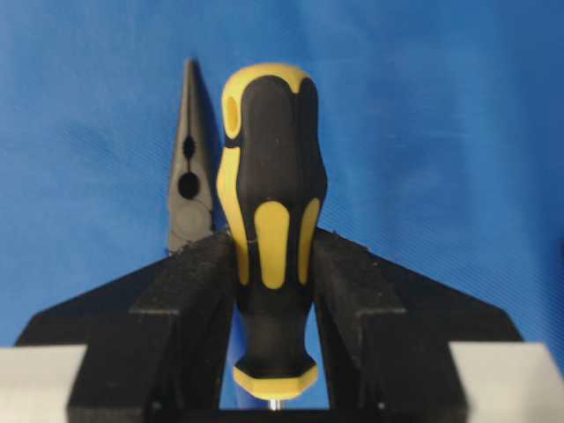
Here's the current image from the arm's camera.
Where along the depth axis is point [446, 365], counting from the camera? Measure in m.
0.078 m

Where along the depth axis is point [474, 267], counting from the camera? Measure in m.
0.218 m

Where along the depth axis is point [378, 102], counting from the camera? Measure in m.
0.216 m

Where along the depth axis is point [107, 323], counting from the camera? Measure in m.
0.086 m

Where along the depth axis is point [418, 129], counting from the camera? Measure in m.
0.216 m

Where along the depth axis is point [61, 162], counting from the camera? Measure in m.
0.225 m

